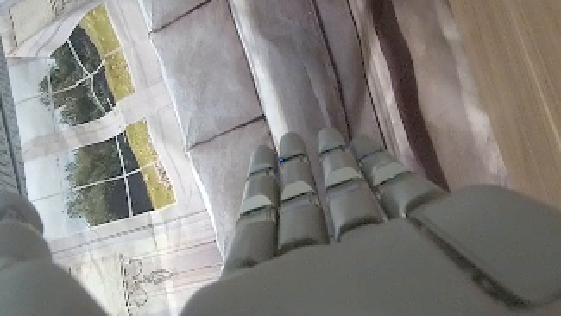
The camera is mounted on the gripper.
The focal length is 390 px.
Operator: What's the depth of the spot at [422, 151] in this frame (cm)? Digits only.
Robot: 58.3
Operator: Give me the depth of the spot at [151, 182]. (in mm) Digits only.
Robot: 670
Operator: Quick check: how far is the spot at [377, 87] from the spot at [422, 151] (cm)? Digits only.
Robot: 10.9
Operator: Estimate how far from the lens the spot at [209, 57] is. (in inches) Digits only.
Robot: 23.5
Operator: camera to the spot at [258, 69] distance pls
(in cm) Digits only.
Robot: 57.6
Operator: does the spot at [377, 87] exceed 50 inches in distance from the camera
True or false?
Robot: false
